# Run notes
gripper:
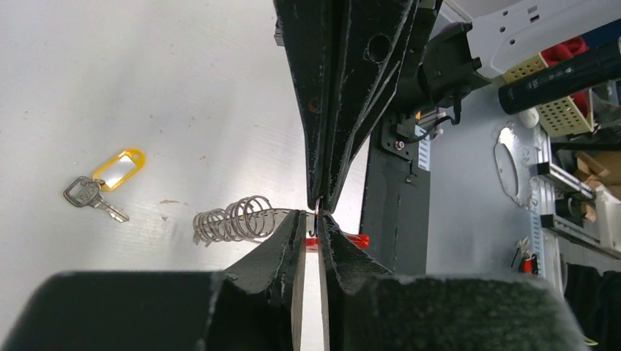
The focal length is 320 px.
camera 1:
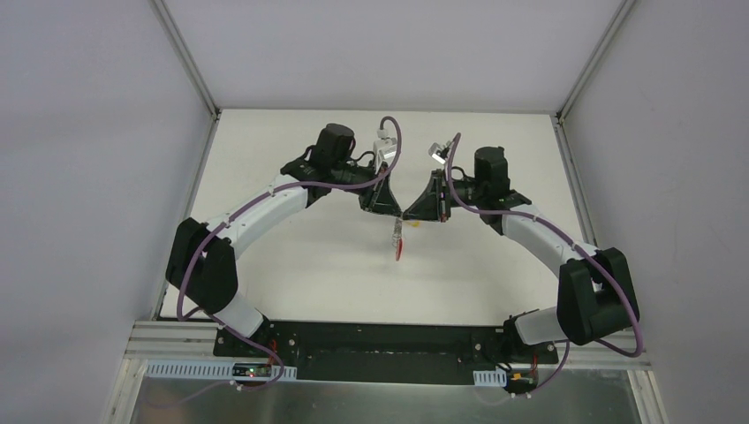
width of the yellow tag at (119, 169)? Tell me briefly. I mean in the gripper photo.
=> 2.4 centimeters wide.
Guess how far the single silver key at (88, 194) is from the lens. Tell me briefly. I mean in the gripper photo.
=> 27.0 centimeters.
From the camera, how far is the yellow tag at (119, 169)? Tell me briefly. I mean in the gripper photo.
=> That's 28.7 centimeters.
